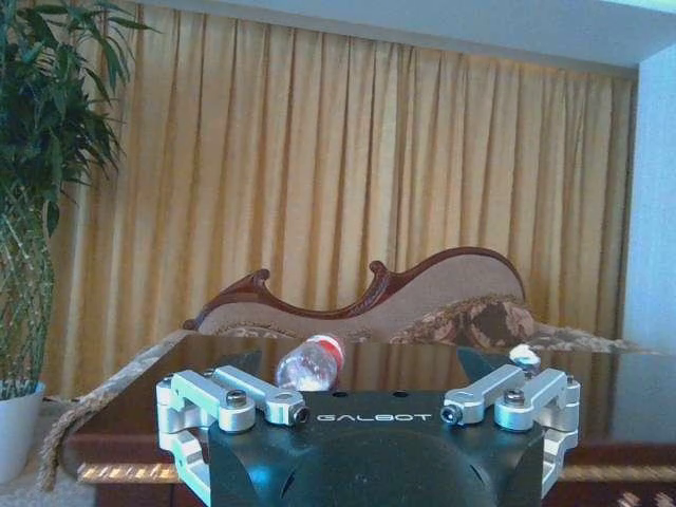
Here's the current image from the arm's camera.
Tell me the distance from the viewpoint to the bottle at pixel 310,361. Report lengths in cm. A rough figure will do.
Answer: Approx. 47 cm.
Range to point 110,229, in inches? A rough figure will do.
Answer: Approx. 93 in.
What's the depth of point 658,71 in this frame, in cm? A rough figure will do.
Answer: Approx. 231 cm.
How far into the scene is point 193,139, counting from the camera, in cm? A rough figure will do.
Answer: Approx. 243 cm.
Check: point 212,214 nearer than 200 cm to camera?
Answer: Nope.
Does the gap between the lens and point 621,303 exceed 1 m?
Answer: Yep.
